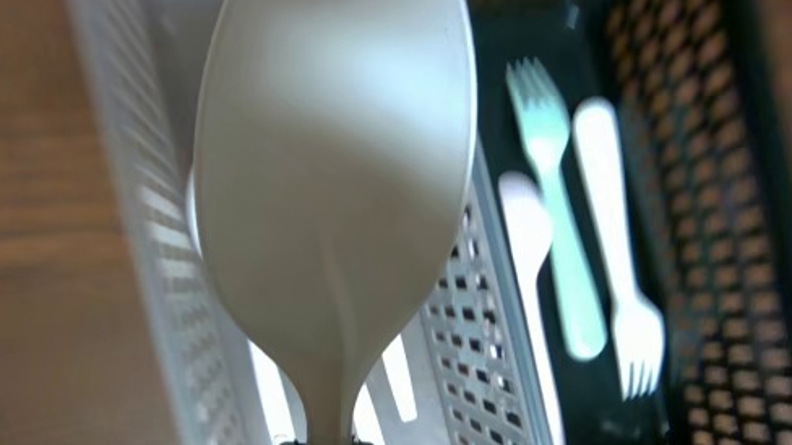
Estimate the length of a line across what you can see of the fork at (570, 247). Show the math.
Real size ≈ 15.9 cm
Edges: (529, 63), (595, 356)
Apparent size = √((595 - 529)² + (356 - 63)²) = 300 px
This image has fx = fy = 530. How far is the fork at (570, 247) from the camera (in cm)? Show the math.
Distance = focal length · real size / apparent size = 530 · 15.9 / 300 = 28.1 cm
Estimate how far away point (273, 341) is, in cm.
7.3
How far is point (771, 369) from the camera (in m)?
0.226
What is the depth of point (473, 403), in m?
0.240
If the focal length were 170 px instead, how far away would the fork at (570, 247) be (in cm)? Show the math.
Distance = focal length · real size / apparent size = 170 · 15.9 / 300 = 9.0 cm
